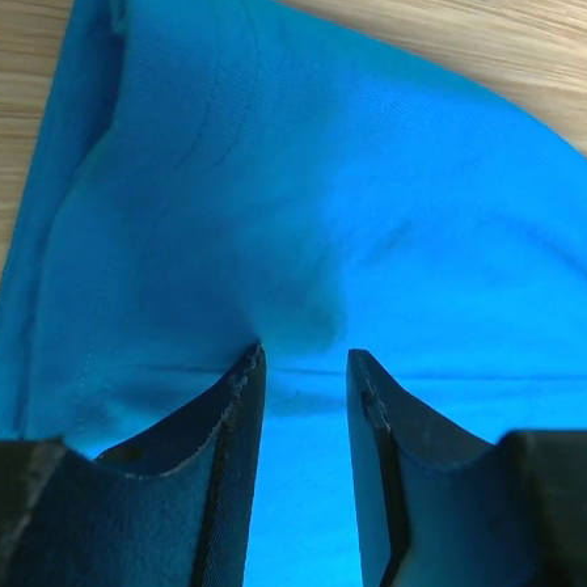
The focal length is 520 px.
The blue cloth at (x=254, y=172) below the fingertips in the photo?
No.
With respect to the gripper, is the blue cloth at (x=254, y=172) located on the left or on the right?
Left.
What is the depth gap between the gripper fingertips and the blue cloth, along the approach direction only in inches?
0.6 inches.
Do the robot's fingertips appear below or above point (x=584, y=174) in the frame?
Below.
